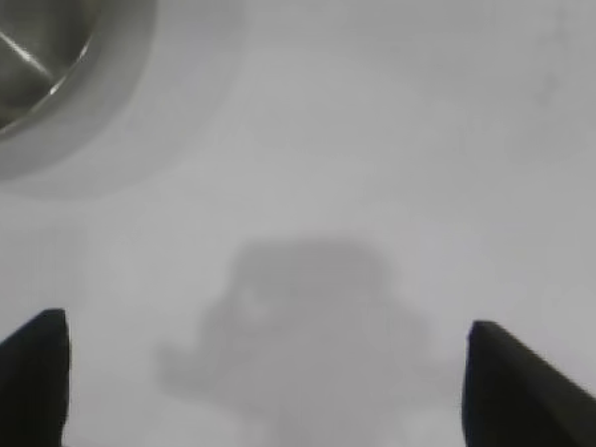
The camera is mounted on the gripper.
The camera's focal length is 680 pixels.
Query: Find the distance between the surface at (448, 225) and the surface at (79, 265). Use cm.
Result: 21.3 centimetres
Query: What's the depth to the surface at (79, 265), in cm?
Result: 39.4 centimetres
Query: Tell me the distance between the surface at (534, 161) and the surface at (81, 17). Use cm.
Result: 28.0 centimetres
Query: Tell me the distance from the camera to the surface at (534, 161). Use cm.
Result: 39.5 centimetres
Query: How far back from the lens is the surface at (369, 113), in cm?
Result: 40.0 centimetres
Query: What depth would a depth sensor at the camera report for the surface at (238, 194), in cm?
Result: 39.7 centimetres
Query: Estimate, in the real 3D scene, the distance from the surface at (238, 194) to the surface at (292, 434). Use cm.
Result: 13.6 centimetres
